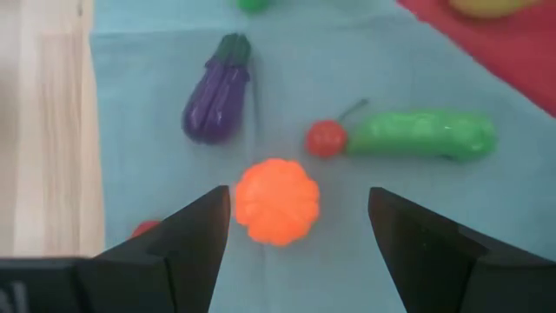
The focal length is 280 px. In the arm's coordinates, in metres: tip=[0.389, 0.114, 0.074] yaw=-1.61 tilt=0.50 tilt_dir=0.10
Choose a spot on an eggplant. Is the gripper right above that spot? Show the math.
Eggplant: pixel (215, 89)
Going straight down, the gripper lands at: (304, 201)
Offset right in the picture ≈ -0.052 m
Offset up in the picture ≈ 0.065 m
Picture right, in the arm's axes = (cos(yaw), sin(yaw)) = (cos(-1.61), sin(-1.61)) = (-0.039, -0.999)
Picture up, in the arm's axes = (-sin(yaw), cos(yaw)) = (0.999, -0.039)
Move = offset right · picture right + offset up · picture up = -0.052 · (-0.039, -0.999) + 0.065 · (0.999, -0.039) = (0.067, 0.049) m
Goal = tip + move = (0.389, 0.114) + (0.067, 0.049) = (0.456, 0.163) m
Distance to move = √(0.067² + 0.049²) = 0.083 m
Lined up (within 0.02 m)? 0.083 ≥ 0.02, so no
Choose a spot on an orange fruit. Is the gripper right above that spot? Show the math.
Orange fruit: pixel (277, 200)
Going straight down, the gripper lands at: (304, 201)
Offset right in the picture ≈ -0.014 m
Offset up in the picture ≈ 0.000 m
Picture right, in the arm's axes = (cos(yaw), sin(yaw)) = (cos(-1.61), sin(-1.61)) = (-0.039, -0.999)
Picture up, in the arm's axes = (-sin(yaw), cos(yaw)) = (0.999, -0.039)
Move = offset right · picture right + offset up · picture up = -0.014 · (-0.039, -0.999) + 0.000 · (0.999, -0.039) = (0.001, 0.014) m
Goal = tip + move = (0.389, 0.114) + (0.001, 0.014) = (0.390, 0.128) m
Distance to move = √(0.001² + 0.014²) = 0.014 m
Lined up (within 0.02 m)? 0.014 < 0.02, so yes
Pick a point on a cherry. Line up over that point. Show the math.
Cherry: pixel (326, 137)
Going straight down, the gripper lands at: (304, 201)
Offset right in the picture ≈ 0.014 m
Offset up in the picture ≈ 0.038 m
Picture right, in the arm's axes = (cos(yaw), sin(yaw)) = (cos(-1.61), sin(-1.61)) = (-0.039, -0.999)
Picture up, in the arm's axes = (-sin(yaw), cos(yaw)) = (0.999, -0.039)
Move = offset right · picture right + offset up · picture up = 0.014 · (-0.039, -0.999) + 0.038 · (0.999, -0.039) = (0.037, -0.015) m
Goal = tip + move = (0.389, 0.114) + (0.037, -0.015) = (0.426, 0.099) m
Distance to move = √(0.037² + (-0.015)²) = 0.040 m
Already lined up (within 0.02 m)? 0.040 ≥ 0.02, so no
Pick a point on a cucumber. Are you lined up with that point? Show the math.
Cucumber: pixel (420, 135)
Going straight down, the gripper lands at: (304, 201)
Offset right in the picture ≈ 0.069 m
Offset up in the picture ≈ 0.038 m
Picture right, in the arm's axes = (cos(yaw), sin(yaw)) = (cos(-1.61), sin(-1.61)) = (-0.039, -0.999)
Picture up, in the arm's axes = (-sin(yaw), cos(yaw)) = (0.999, -0.039)
Move = offset right · picture right + offset up · picture up = 0.069 · (-0.039, -0.999) + 0.038 · (0.999, -0.039) = (0.035, -0.070) m
Goal = tip + move = (0.389, 0.114) + (0.035, -0.070) = (0.424, 0.044) m
Distance to move = √(0.035² + (-0.070)²) = 0.078 m
Lined up (within 0.02 m)? 0.078 ≥ 0.02, so no
